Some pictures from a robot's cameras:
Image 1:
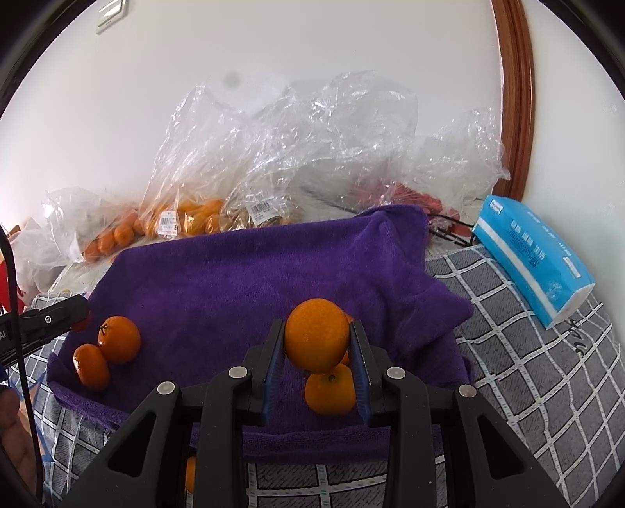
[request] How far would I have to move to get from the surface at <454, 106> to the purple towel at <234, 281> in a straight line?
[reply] 47.0cm.
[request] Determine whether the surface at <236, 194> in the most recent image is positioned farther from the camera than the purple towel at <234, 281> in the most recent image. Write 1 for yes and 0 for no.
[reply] 1
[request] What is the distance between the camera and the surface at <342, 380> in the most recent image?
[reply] 11.4cm.
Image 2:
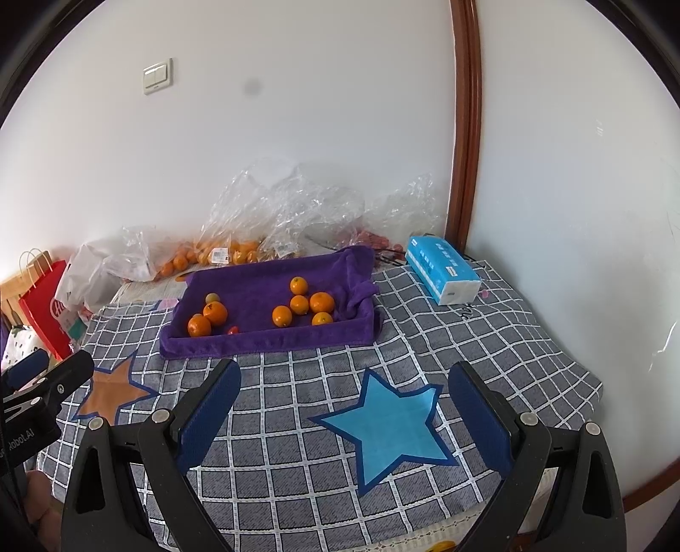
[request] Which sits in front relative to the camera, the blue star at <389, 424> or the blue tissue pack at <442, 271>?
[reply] The blue star.
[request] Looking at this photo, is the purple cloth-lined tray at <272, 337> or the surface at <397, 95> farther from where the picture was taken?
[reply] The surface at <397, 95>.
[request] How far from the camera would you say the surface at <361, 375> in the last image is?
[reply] 34.1cm.
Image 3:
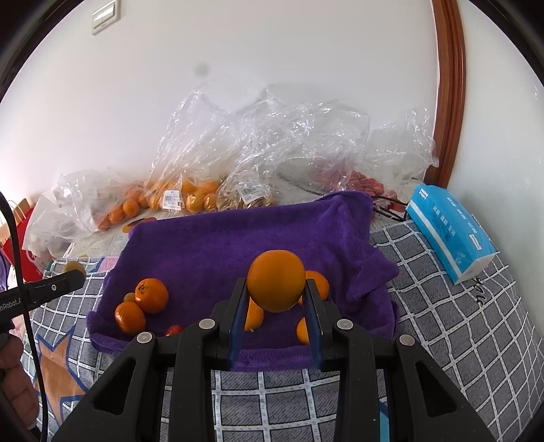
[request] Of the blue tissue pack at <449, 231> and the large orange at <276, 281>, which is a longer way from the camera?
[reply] The blue tissue pack.
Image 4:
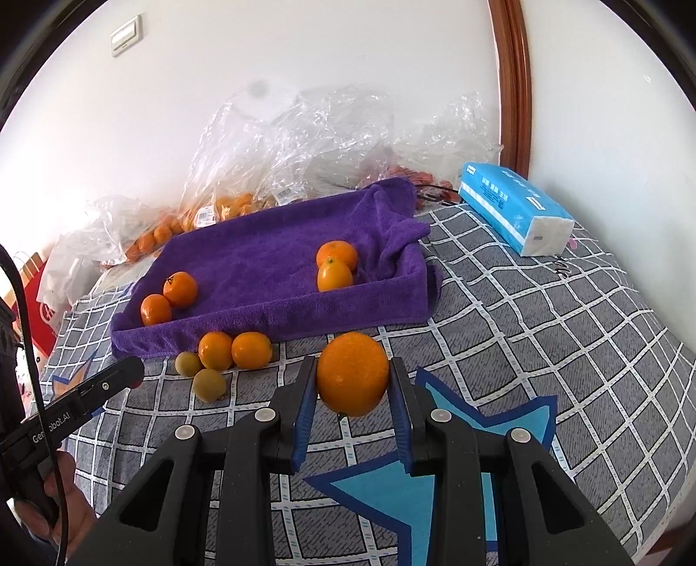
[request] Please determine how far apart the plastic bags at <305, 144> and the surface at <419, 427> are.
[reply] 39.7cm.
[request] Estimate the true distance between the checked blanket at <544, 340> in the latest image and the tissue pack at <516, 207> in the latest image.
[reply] 15.2cm.
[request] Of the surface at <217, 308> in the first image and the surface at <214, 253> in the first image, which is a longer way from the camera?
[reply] The surface at <214, 253> in the first image.
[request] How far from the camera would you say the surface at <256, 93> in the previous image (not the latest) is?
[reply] 34.7cm.
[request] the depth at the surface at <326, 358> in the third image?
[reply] 6.3cm.
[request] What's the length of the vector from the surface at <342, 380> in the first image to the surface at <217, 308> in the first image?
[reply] 14.1cm.
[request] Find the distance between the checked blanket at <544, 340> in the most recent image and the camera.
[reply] 17.9cm.
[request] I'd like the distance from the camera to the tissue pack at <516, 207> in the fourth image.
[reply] 24.6cm.
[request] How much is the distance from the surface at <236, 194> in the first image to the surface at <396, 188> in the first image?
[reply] 21.5cm.
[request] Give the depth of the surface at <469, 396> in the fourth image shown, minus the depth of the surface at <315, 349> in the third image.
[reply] 9.1cm.
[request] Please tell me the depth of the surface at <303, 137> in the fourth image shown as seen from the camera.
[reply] 34.4cm.
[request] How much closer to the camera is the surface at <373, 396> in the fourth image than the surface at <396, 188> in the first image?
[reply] 21.0cm.
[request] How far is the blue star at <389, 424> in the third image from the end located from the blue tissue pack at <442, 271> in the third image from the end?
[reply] 27.2cm.
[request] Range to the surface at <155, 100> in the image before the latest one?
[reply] 32.5cm.
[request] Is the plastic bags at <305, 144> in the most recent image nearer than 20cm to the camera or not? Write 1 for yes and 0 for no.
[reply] 0
